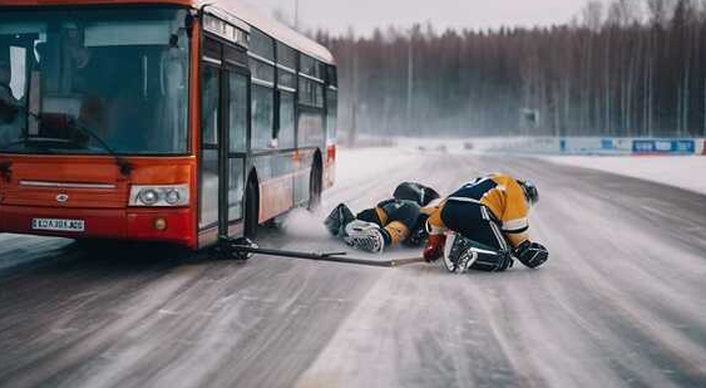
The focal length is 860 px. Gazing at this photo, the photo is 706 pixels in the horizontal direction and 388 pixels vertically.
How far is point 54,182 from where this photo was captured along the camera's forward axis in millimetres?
8460

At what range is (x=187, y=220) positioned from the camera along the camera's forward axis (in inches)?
335

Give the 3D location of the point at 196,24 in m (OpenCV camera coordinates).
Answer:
(-1.57, -1.70, 8.58)

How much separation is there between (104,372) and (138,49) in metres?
4.23

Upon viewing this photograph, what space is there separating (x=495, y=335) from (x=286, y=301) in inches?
79.5

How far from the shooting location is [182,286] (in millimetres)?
8160

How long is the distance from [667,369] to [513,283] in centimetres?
330

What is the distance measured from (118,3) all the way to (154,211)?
212 centimetres

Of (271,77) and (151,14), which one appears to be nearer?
(151,14)

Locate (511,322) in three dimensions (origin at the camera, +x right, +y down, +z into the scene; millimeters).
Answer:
(1257, 1017, 6869)

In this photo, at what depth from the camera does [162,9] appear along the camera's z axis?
334 inches

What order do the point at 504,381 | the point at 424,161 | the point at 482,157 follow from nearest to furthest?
the point at 504,381
the point at 424,161
the point at 482,157

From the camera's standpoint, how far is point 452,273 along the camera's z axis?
9.31 m

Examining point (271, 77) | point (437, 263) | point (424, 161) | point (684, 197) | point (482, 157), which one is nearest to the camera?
point (437, 263)

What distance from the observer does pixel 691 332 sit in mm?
6654

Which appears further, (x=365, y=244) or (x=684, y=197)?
(x=684, y=197)

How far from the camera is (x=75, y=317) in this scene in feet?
22.0

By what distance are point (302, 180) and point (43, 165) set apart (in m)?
6.33

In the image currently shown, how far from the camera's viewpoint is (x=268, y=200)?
1169 centimetres

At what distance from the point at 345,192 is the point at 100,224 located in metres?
12.6

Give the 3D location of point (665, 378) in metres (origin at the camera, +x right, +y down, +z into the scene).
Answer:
(1.90, 1.12, 5.28)

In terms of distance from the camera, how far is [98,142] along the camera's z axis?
27.8 feet

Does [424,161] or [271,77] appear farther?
[424,161]
